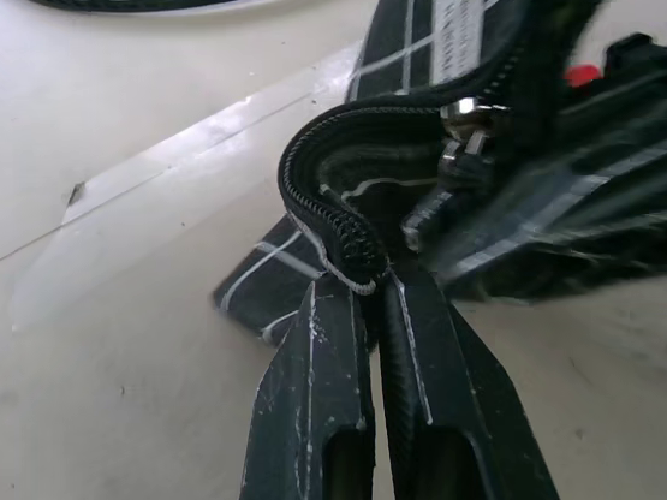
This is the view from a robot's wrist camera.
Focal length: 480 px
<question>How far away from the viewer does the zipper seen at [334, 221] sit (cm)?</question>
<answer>Roughly 8.5 centimeters from the viewpoint.</answer>
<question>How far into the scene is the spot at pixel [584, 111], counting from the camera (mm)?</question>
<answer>Maybe 98 millimeters.</answer>
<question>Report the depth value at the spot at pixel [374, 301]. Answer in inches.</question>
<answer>3.2 inches or so.</answer>
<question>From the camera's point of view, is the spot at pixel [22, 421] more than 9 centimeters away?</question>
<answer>yes</answer>
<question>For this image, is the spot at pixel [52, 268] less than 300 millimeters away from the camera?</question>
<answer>yes</answer>
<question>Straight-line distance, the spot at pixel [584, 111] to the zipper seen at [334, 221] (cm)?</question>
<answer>My estimate is 5.8 centimeters.</answer>
